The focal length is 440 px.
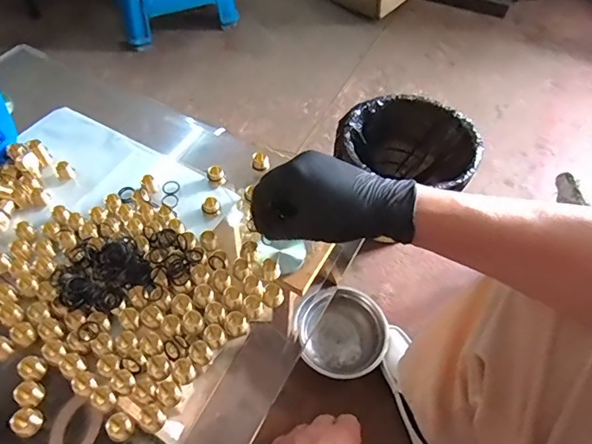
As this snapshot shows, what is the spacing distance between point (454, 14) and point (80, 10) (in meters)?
1.326

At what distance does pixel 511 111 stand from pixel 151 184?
47.39 inches

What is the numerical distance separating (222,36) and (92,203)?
1.166 meters

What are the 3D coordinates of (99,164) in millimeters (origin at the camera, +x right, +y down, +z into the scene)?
(-239, -70, 520)

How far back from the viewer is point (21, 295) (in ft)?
1.361

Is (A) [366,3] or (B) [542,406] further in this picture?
(A) [366,3]

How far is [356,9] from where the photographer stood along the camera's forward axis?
1564 mm

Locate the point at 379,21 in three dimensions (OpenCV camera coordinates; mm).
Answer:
(287, -695, 1551)

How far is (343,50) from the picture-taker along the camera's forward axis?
1541 mm

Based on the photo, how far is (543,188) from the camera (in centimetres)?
117.5

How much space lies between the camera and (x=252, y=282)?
0.429m

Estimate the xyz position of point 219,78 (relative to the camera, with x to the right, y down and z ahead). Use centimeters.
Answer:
(-23.9, -44.8, 136.3)

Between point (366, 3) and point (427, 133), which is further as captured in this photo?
point (366, 3)

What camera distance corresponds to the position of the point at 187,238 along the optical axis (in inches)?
17.60

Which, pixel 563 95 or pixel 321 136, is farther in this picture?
pixel 563 95

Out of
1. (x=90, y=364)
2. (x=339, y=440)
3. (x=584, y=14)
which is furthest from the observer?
(x=584, y=14)

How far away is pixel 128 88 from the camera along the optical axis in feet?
4.027

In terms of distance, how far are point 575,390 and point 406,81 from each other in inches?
46.43

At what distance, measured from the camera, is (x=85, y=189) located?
1.637 feet

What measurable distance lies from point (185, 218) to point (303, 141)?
81.9 centimetres

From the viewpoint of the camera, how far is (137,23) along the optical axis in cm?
137.8

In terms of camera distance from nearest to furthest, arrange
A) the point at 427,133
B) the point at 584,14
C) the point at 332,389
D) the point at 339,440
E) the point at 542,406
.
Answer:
the point at 339,440
the point at 542,406
the point at 332,389
the point at 427,133
the point at 584,14

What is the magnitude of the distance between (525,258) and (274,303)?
0.218 metres
